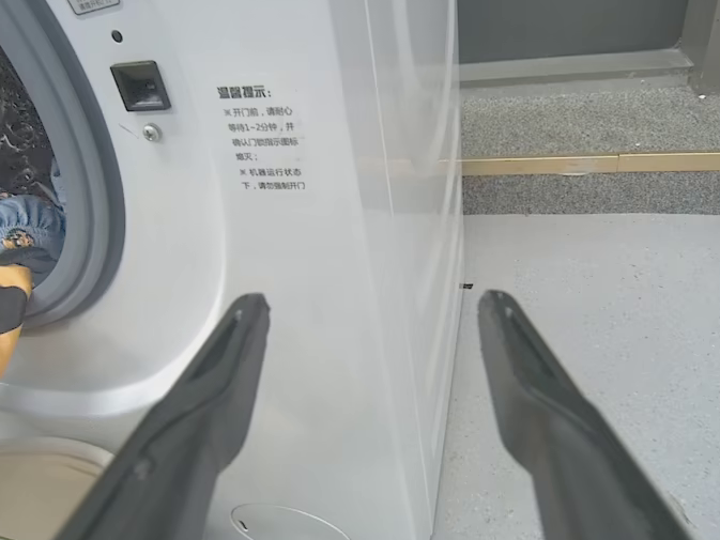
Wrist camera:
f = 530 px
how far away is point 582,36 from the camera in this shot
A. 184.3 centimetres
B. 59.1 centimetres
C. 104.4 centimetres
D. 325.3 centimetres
C
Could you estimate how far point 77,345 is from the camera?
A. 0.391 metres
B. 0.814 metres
A
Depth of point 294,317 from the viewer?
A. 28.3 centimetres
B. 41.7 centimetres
A
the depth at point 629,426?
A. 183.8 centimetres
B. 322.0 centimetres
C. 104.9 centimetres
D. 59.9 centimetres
D
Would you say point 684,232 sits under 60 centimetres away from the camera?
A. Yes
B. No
B
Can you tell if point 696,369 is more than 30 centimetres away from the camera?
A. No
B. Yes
B
